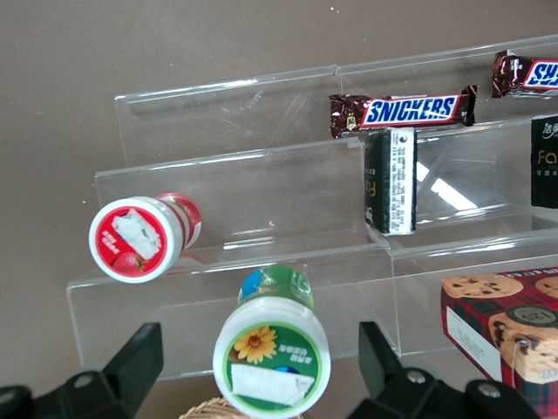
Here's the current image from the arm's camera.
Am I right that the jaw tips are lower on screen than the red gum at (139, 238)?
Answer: Yes.
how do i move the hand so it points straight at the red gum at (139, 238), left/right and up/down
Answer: Left by 79 millimetres, up by 29 millimetres.
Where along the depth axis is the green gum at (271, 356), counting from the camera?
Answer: Roughly 149 millimetres.
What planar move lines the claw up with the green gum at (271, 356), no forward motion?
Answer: Right by 5 millimetres, down by 11 millimetres.
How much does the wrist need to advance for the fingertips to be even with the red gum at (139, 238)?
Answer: Roughly 55 millimetres.
